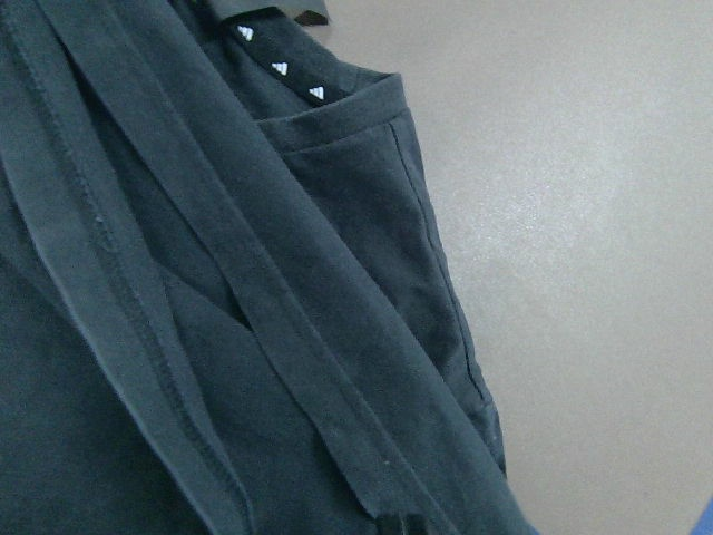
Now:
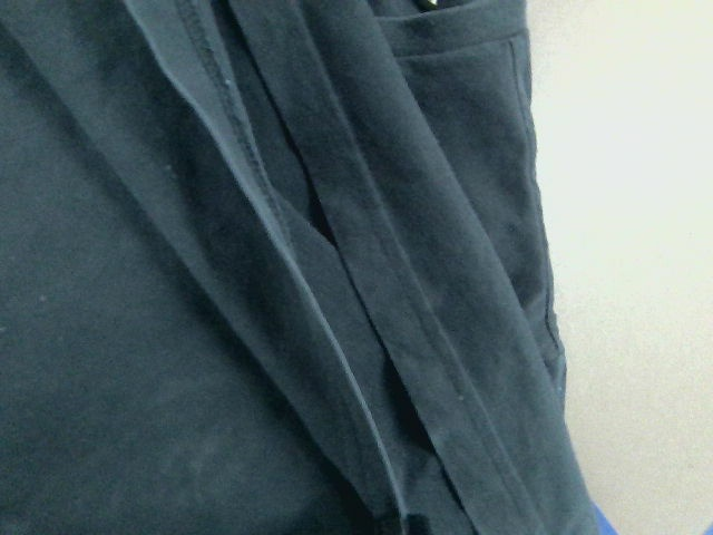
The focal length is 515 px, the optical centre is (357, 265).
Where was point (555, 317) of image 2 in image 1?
[479, 368]
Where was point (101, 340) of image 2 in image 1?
[38, 457]
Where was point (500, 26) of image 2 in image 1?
[379, 112]
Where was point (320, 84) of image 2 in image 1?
[217, 190]
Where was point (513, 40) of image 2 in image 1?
[393, 122]
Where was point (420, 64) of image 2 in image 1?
[313, 155]
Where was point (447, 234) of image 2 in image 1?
[351, 308]
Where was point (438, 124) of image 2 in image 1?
[338, 205]
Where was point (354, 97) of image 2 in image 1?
[250, 197]
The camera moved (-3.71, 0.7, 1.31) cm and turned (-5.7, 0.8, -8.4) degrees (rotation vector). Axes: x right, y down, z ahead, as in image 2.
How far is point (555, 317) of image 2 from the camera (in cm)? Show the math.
Match in image 1: (479, 368)
Lens distortion: small
Without the rotation = (479, 368) rotated by (5.7, -0.8, 8.4) degrees = (457, 331)
Shift in x = 457 - 555 = -98 px
Pixels from centre = 457 - 357 = 100 px
Depth = (focal length * move right - pixels from centre * move ahead) / shift = (515 * (-3.71) - 100 * 1.31) / (-98) = (-1910.65 - 131) / (-98) = -2041.65 / (-98) = 20.8 cm
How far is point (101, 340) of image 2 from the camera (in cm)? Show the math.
Match in image 1: (38, 457)
Lens distortion: small
Without the rotation = (38, 457) rotated by (5.7, -0.8, 8.4) degrees = (16, 355)
Shift in x = 16 - 101 = -85 px
Pixels from centre = 16 - 357 = -341 px
Depth = (focal length * move right - pixels from centre * move ahead) / shift = (515 * (-3.71) - (-341) * 1.31) / (-85) = (-1910.65 - (-446.71)) / (-85) = -1463.94 / (-85) = 17.2 cm
